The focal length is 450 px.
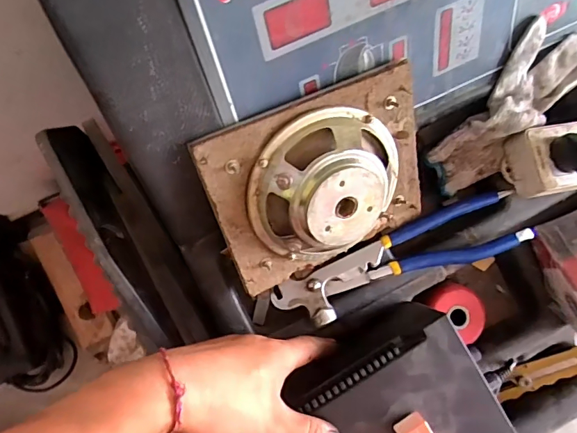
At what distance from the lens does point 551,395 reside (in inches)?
18.13

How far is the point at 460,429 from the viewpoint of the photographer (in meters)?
0.338

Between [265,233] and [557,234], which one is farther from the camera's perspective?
[557,234]

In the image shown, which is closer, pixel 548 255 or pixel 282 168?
pixel 282 168

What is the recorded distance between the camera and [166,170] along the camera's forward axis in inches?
11.90

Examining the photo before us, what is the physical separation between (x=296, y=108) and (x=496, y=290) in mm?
314

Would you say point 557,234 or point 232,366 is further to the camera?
point 557,234

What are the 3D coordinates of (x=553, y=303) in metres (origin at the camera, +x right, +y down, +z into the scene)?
(0.255, 0.084, 0.432)

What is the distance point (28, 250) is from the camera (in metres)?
1.096

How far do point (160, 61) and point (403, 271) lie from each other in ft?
0.837

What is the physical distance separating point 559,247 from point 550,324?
0.079m

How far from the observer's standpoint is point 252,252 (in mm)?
345

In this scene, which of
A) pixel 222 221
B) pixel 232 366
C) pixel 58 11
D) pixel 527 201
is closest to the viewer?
pixel 58 11

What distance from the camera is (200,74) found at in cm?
27.1

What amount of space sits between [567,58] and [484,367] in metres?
0.291

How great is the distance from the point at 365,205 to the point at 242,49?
0.134m

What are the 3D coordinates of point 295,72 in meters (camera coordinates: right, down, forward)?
(0.004, -0.097, 0.303)

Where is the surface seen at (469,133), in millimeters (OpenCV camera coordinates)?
(155, -71, 385)

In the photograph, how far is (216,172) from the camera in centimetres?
30.4

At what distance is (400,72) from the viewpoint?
32.3 centimetres

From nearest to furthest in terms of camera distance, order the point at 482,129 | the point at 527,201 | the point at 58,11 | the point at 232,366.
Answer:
the point at 58,11
the point at 232,366
the point at 482,129
the point at 527,201

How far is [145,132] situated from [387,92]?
17.1 centimetres

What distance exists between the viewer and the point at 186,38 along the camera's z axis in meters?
0.255
